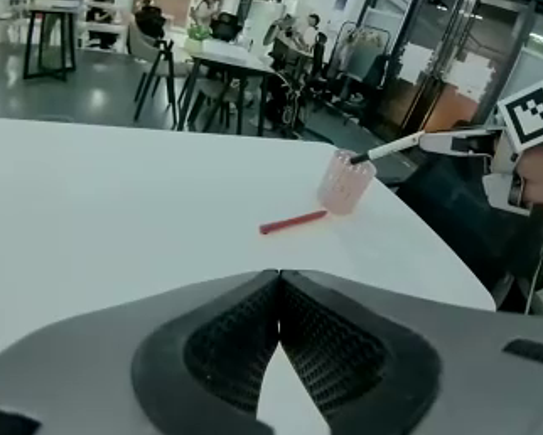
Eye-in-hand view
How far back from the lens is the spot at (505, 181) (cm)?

~25.3 cm.

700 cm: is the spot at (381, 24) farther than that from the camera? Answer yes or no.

No.

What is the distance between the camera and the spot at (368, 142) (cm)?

~332.6 cm.

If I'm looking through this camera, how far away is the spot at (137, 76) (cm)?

~269.8 cm.

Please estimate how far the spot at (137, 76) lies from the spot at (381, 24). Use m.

~3.777 m.

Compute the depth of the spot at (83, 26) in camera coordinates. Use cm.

~294.4 cm.

